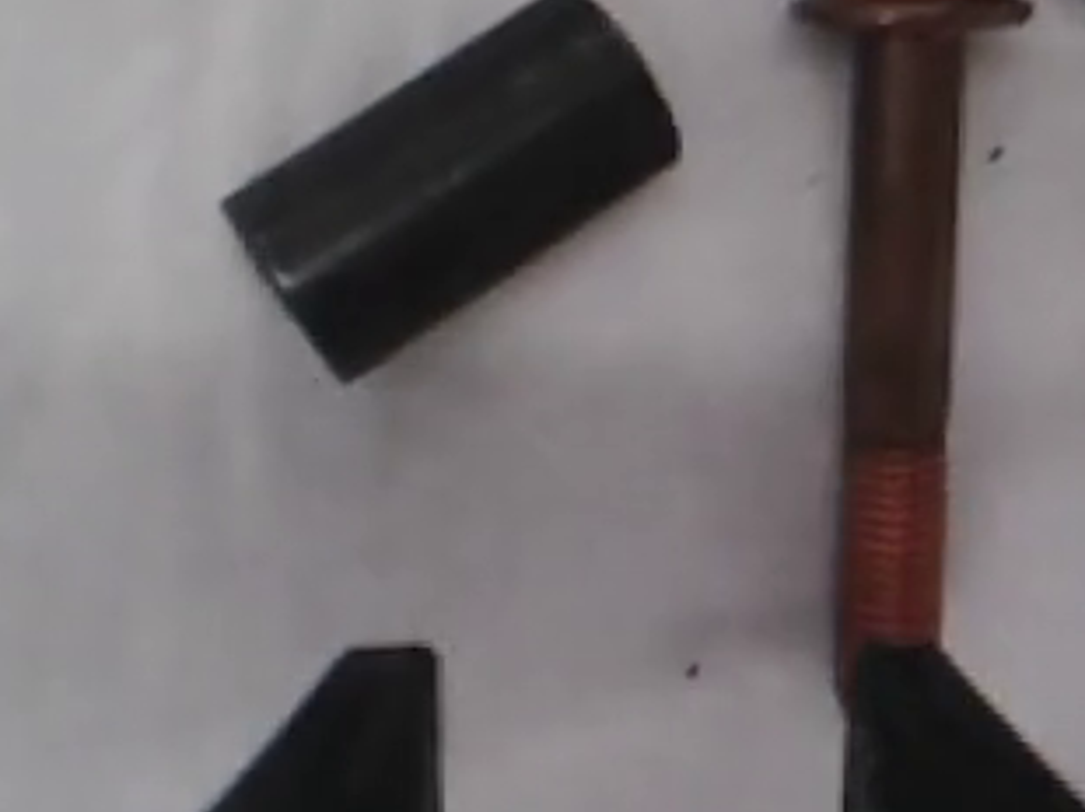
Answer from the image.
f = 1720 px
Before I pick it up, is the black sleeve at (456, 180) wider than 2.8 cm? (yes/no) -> no
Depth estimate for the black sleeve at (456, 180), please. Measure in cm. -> 13.6 cm
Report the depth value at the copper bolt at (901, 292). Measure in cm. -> 15.4 cm
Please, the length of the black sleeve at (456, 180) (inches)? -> 1.4 in
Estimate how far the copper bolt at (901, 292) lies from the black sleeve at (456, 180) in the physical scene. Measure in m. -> 0.043 m
